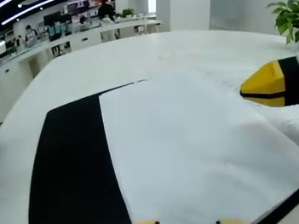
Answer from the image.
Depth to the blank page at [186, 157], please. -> around 0.168 m
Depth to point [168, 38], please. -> around 0.777 m
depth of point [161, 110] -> around 0.247 m
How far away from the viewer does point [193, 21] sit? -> around 2.684 m
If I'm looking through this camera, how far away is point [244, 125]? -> around 0.190 m
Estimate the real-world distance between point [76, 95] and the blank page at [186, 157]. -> around 0.274 m
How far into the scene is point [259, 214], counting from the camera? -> around 0.101 m
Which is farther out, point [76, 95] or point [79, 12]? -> point [79, 12]
